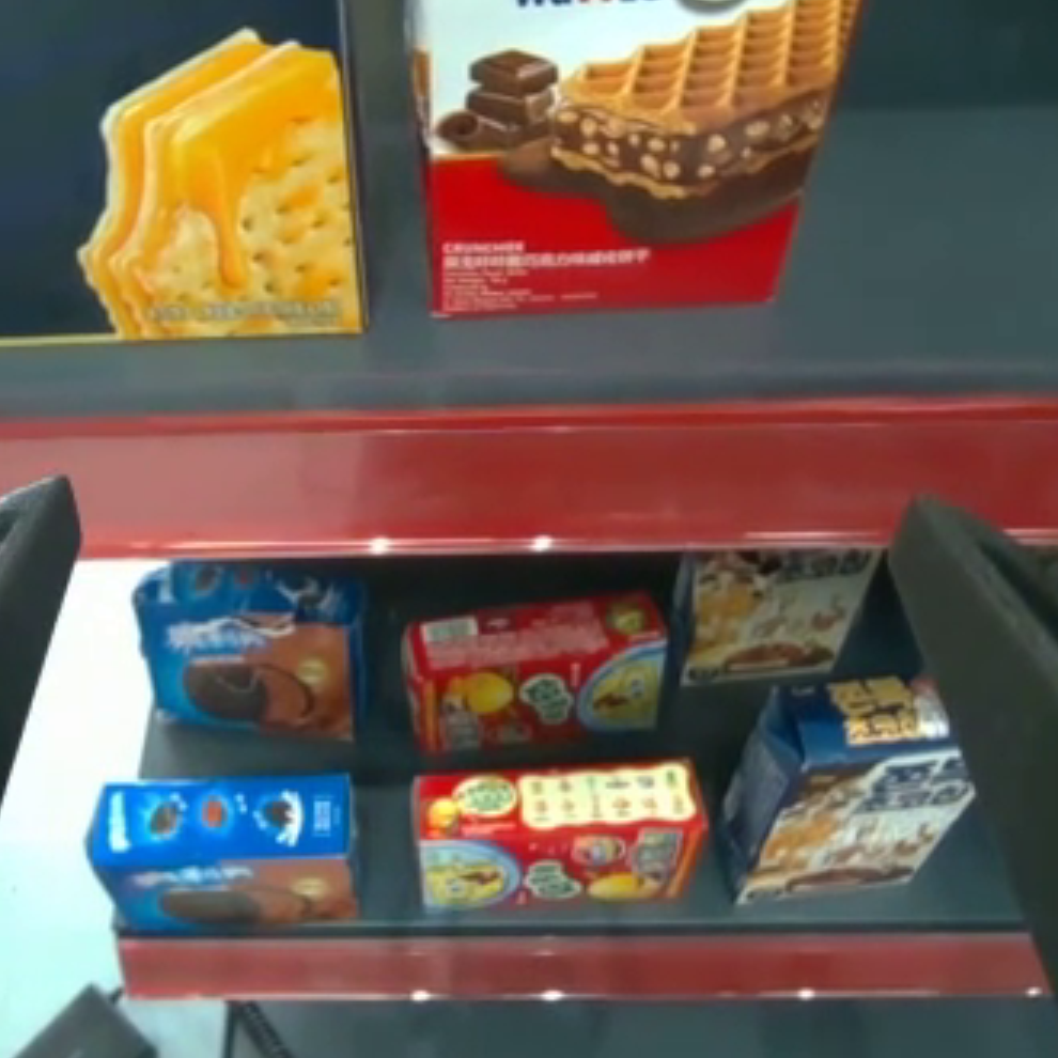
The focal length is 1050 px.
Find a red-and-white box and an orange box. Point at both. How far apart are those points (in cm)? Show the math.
Red-and-white box: at (626, 107), depth ≈ 22.9 cm
Orange box: at (569, 831), depth ≈ 52.9 cm
Gap in the image plane ≈ 23.2 cm
Depth gap = 52.9 − 22.9 = 30.0 cm
Distance = √(gap in the image plane² + depth gap²) = √(23.2² + 30.0²) = 37.9 cm
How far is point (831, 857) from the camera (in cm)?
52.5
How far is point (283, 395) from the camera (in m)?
0.26
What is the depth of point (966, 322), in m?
0.27
